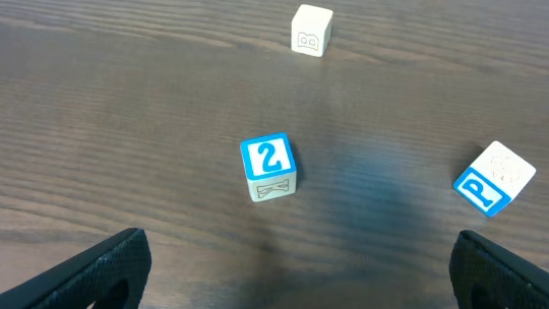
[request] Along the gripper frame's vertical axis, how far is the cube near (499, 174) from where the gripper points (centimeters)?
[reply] 4.0 cm down
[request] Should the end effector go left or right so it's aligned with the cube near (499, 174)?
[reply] right
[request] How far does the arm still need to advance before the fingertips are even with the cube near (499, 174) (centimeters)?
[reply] approx. 9.7 cm
